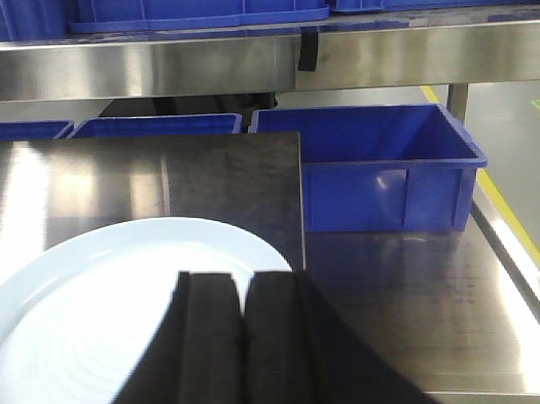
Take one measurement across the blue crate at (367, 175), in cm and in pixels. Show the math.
True size ≈ 29.6 cm
Edge pixels: (367, 107), (368, 231)
Size in pixels = √((368 − 367)² + (231 − 107)²) = 124 px
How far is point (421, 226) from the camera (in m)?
1.089
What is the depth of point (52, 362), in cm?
28.2
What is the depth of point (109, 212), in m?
0.431
